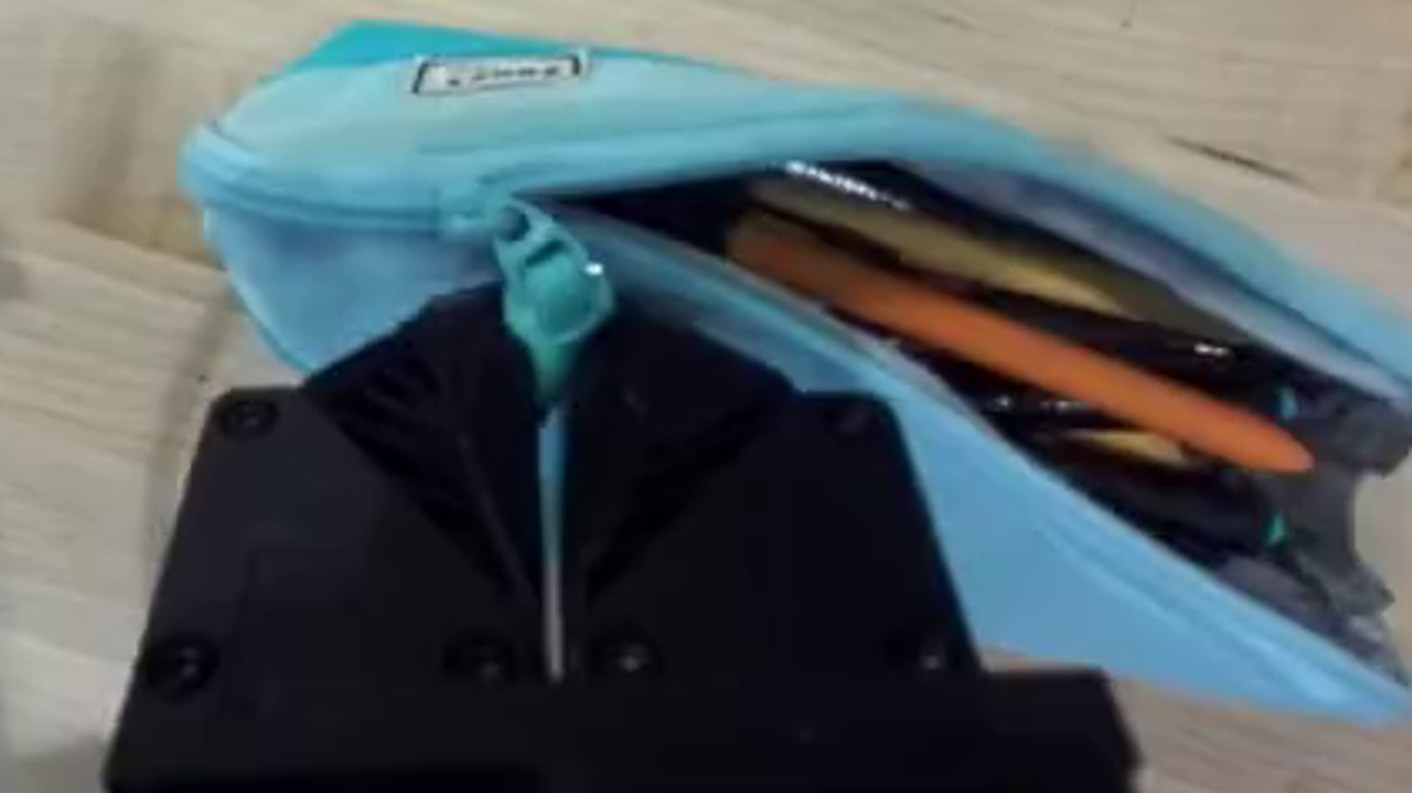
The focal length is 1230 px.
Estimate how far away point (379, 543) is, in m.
0.122
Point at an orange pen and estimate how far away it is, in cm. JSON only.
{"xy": [895, 302], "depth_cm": 23.1}
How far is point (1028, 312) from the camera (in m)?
0.232
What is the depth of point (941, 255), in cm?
22.9
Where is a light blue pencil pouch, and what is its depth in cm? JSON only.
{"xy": [403, 172], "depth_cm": 20.5}
